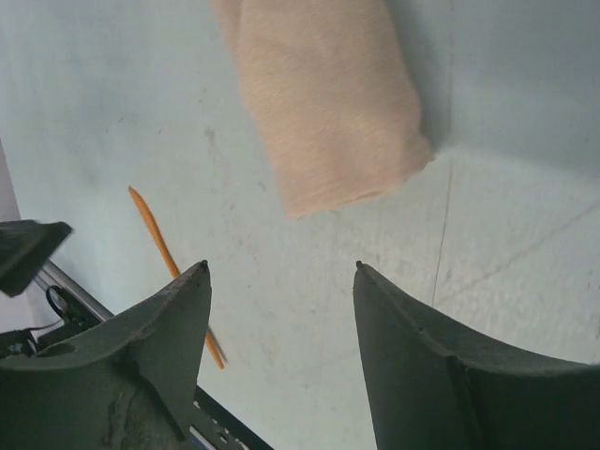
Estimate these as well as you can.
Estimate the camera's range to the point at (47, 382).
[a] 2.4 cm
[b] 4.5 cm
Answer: [b]
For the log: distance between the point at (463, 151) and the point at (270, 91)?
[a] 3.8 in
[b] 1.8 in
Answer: [a]
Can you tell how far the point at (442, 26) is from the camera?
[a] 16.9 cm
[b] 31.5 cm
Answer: [a]
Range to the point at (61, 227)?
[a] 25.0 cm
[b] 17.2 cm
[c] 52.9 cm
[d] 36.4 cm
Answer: [d]
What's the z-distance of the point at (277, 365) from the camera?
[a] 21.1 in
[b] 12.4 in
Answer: [b]
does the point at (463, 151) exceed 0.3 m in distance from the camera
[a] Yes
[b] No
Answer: [b]
